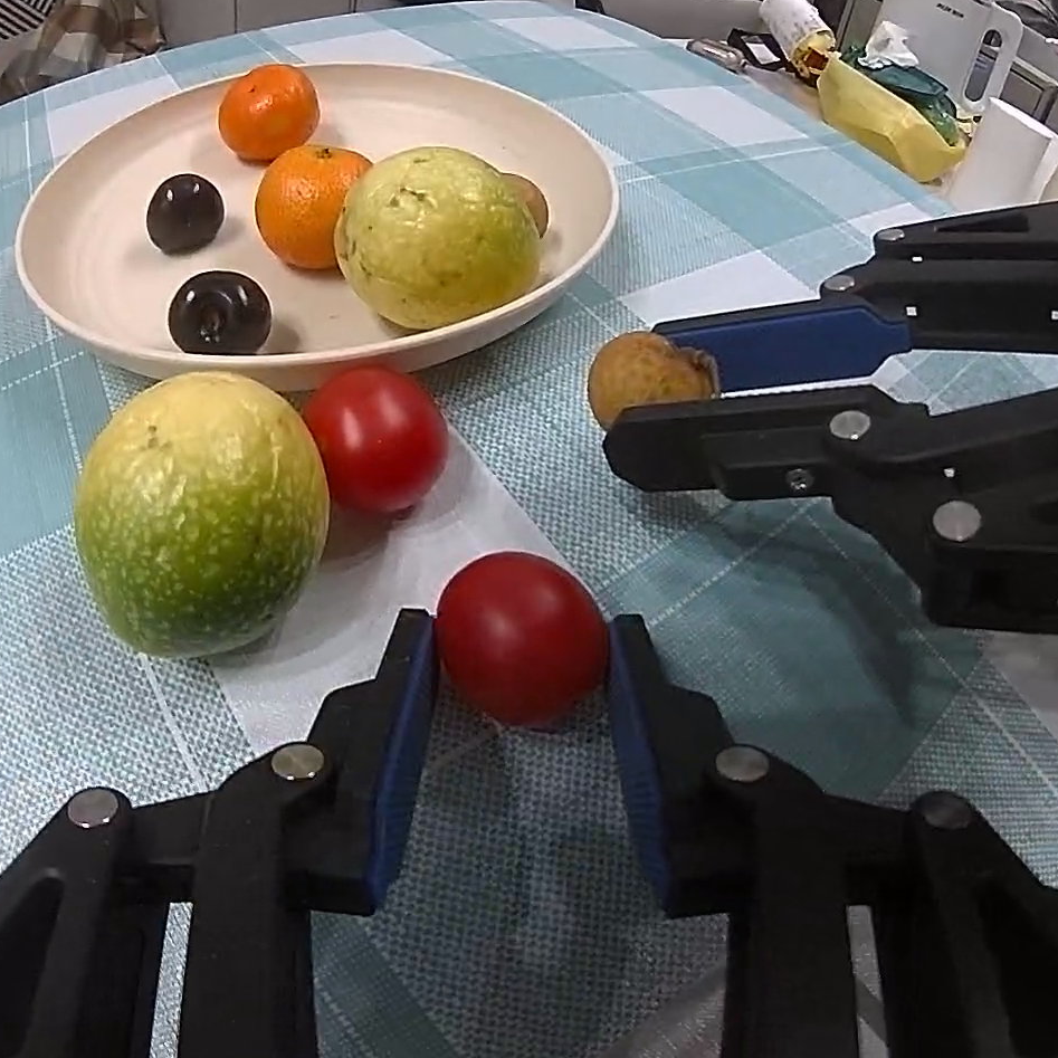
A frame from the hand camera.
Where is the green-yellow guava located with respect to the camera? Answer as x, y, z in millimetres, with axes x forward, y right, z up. 97, -49, -10
